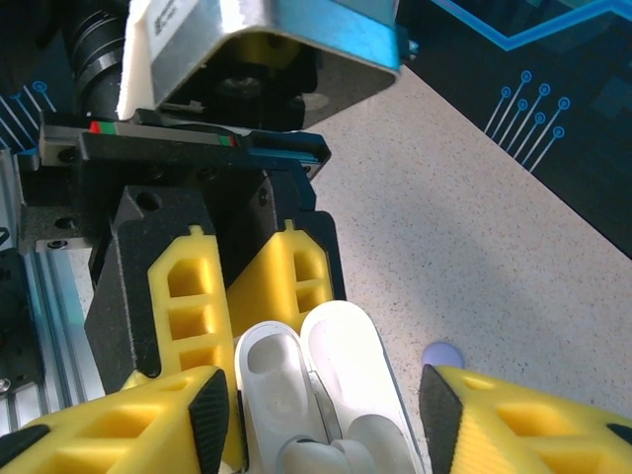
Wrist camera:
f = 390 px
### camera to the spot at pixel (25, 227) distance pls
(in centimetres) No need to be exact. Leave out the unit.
12

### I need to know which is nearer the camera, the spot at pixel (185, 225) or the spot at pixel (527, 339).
spot at pixel (185, 225)

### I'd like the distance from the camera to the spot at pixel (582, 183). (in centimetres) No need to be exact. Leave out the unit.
58

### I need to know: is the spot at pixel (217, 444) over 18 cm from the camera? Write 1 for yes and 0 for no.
0

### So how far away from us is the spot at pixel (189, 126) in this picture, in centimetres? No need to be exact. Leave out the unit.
13

